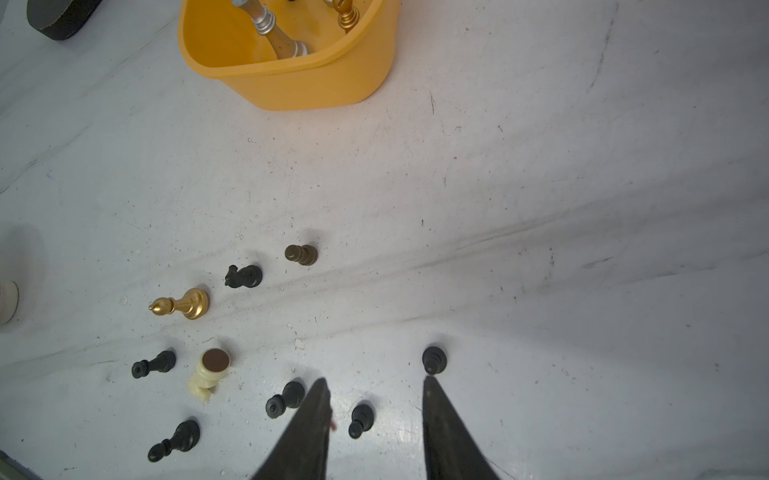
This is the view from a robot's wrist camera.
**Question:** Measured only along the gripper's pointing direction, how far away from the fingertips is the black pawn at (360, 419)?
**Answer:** 4.7 centimetres

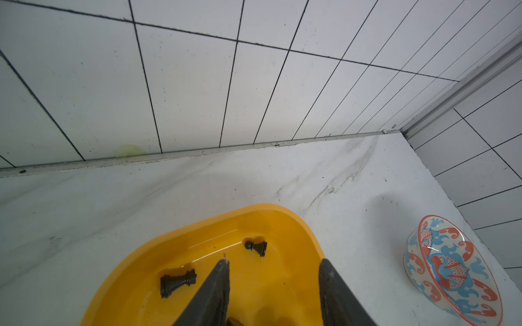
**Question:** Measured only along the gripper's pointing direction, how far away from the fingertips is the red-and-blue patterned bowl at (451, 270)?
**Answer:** 10.7 centimetres

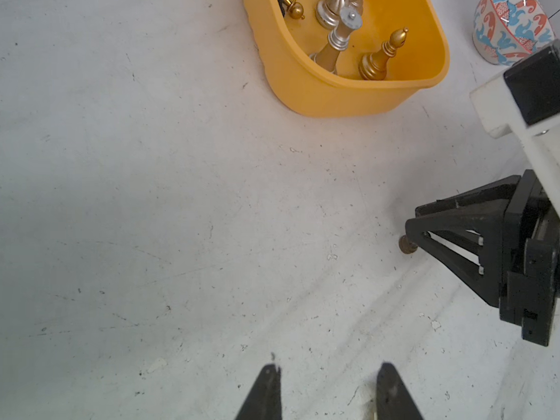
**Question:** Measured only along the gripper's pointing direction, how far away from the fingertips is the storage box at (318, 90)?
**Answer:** 17.8 centimetres

